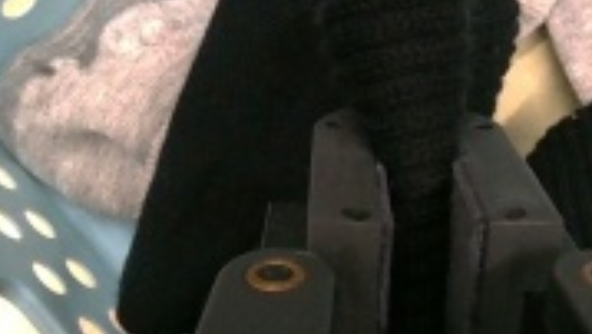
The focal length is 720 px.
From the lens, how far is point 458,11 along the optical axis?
0.092 meters

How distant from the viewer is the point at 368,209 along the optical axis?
0.086 meters

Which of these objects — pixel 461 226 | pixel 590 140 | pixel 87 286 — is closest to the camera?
pixel 461 226

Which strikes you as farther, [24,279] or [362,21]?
[24,279]

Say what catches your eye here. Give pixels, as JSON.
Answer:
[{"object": "black sock", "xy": [312, 104]}]

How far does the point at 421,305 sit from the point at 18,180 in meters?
0.120

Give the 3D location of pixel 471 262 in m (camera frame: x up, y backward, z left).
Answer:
(-0.012, -0.085, -0.021)

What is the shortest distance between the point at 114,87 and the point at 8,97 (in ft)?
0.094

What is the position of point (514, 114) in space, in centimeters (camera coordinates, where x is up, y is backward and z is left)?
(1.3, -17.8, -5.5)

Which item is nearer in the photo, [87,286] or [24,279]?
[24,279]

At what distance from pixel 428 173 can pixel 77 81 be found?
0.104 m

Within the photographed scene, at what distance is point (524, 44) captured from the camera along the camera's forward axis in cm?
18.0

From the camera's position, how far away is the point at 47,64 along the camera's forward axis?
17.6cm

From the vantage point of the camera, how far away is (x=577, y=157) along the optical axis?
14.3cm

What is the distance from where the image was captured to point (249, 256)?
81 millimetres

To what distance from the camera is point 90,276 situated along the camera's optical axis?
176mm

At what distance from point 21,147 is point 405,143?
11.8cm

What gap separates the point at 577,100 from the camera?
0.578 feet
